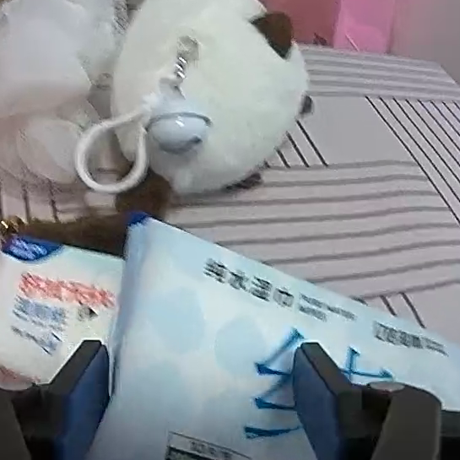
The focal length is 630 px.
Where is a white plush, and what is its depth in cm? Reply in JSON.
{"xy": [252, 91], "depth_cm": 21.9}
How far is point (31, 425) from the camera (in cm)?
9.9
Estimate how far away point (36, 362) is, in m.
0.160
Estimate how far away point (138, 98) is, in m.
0.209
